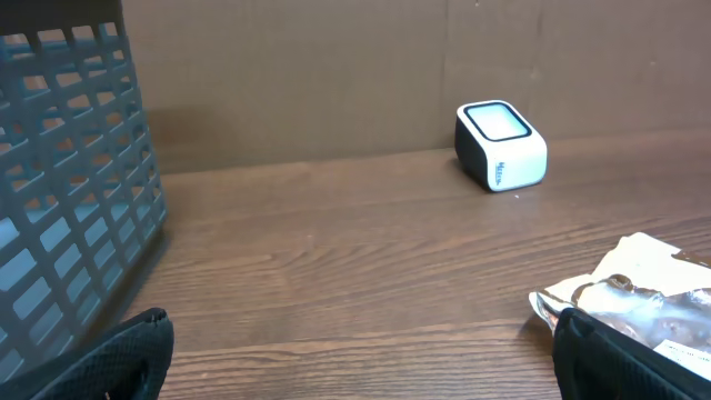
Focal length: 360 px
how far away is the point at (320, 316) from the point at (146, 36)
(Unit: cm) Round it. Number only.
49
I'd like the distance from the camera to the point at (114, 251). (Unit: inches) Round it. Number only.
12
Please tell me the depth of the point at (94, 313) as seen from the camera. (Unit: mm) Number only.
280
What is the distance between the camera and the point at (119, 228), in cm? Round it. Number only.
31
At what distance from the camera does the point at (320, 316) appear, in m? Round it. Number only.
0.32
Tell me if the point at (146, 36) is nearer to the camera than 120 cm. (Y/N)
Y.
